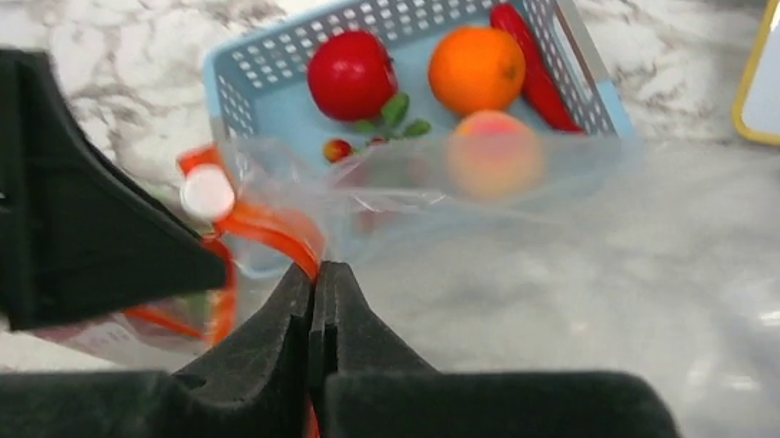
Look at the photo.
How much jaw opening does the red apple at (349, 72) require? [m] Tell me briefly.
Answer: It's about 0.07 metres across.
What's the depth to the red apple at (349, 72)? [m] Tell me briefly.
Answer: Around 0.46 metres.
